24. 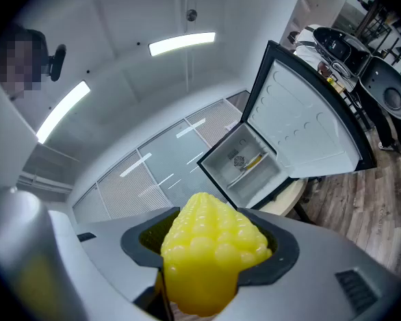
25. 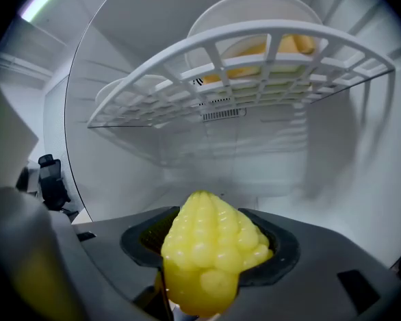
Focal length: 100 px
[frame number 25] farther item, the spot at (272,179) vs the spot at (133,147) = The spot at (133,147).
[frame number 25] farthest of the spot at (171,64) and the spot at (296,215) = The spot at (171,64).
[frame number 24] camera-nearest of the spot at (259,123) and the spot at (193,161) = The spot at (259,123).
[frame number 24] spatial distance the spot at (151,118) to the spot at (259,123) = 2.19 m.
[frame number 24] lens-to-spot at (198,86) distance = 2.33 m.
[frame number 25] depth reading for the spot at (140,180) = 0.22 m.
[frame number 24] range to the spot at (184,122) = 1.99 m.
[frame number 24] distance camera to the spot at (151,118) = 2.02 m.
